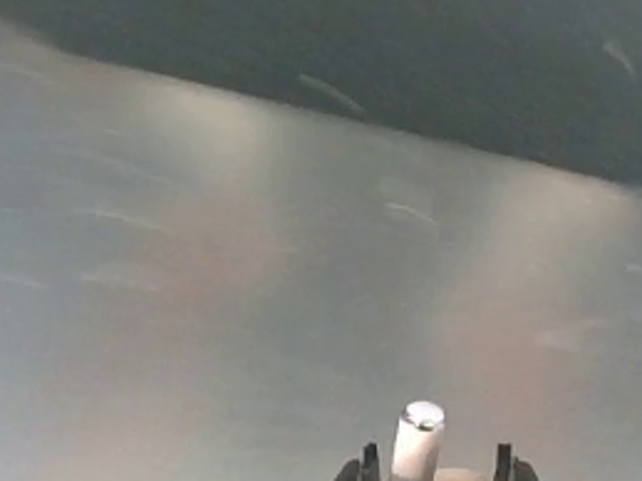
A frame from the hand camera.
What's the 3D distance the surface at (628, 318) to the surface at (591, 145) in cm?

4

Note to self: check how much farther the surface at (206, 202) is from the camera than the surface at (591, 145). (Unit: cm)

3

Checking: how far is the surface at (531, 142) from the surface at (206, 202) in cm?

6

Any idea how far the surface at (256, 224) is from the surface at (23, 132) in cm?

4

